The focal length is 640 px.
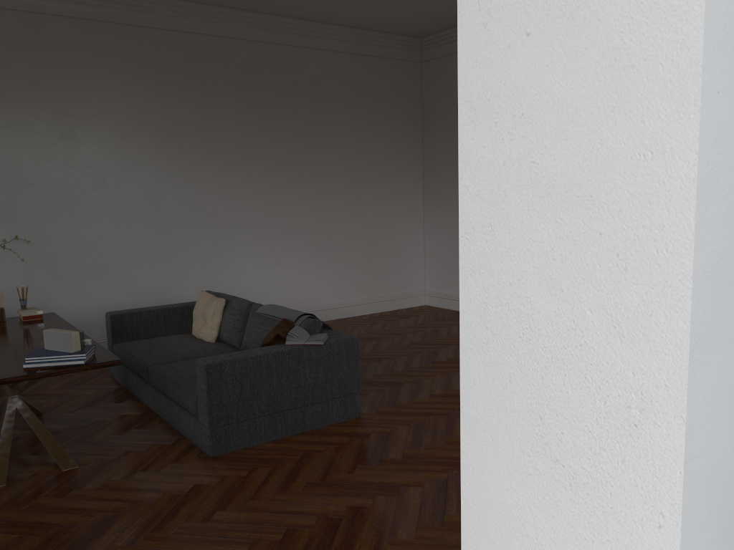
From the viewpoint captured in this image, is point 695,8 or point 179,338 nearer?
point 695,8

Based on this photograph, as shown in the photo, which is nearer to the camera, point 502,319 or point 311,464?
point 502,319

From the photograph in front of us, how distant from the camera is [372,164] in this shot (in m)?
9.10

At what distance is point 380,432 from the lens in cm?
463

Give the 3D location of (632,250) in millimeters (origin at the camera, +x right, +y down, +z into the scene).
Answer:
(256, -37, 613)

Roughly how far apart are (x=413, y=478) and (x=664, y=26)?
358cm

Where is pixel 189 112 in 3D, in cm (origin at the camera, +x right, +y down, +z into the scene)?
(-209, -209, 749)

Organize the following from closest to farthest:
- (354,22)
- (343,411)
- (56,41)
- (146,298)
1. (343,411)
2. (56,41)
3. (146,298)
4. (354,22)

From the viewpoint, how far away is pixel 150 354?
557cm

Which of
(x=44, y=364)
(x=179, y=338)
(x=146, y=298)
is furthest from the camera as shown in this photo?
(x=146, y=298)

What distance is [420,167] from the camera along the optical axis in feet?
31.6

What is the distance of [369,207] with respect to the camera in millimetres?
9144

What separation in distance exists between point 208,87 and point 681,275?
7729 mm

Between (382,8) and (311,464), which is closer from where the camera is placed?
(311,464)

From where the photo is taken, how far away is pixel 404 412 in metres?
5.05

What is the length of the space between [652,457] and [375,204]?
8694mm

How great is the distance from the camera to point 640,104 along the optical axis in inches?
23.2

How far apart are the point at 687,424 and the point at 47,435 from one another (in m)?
4.25

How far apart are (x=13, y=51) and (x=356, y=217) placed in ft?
14.9

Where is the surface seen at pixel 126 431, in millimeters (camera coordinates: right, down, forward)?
(-1813, 1076, 4791)

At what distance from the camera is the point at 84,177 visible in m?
6.90

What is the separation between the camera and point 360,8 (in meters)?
7.83

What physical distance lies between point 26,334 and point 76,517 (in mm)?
1815
